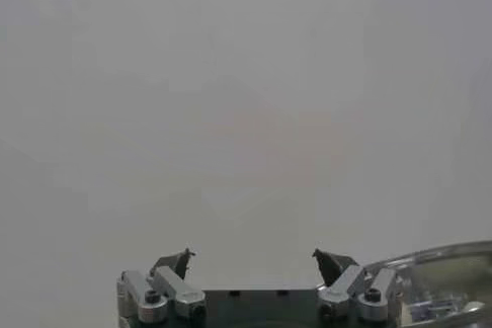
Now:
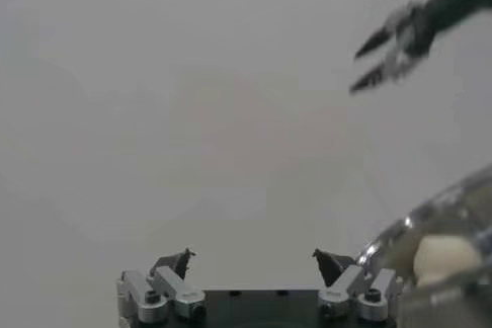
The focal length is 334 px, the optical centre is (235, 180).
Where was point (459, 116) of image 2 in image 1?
[446, 190]
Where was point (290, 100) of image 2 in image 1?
[297, 131]
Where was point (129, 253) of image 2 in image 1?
[111, 227]
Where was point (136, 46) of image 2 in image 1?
[173, 41]
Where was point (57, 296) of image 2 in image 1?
[35, 246]
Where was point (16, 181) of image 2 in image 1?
[29, 132]
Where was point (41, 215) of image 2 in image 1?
[42, 169]
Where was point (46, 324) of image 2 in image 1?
[18, 269]
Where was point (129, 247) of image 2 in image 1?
[113, 221]
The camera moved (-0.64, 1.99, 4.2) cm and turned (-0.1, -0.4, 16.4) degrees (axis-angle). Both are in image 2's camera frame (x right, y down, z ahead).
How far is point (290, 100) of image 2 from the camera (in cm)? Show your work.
Match in image 1: (297, 131)
Lens distortion: small
Without the rotation = (297, 131) rotated by (0.1, 0.4, -16.4) degrees = (283, 114)
Shift in y = 114 - 100 = 14 px
Pixels from centre = 114 - 180 = -66 px
Depth = (focal length * move down - pixels from centre * move ahead) / shift = (334 * 1.99 - (-66) * 4.2) / 14 = (664.66 - (-277.2)) / 14 = 941.86 / 14 = 67.3 cm
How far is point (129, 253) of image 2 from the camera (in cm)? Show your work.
Match in image 1: (111, 227)
Lens distortion: small
Without the rotation = (111, 227) rotated by (0.1, 0.4, -16.4) degrees = (132, 259)
Shift in y = 259 - 253 = 6 px, too small to triangulate
Depth ~ 60.3 cm
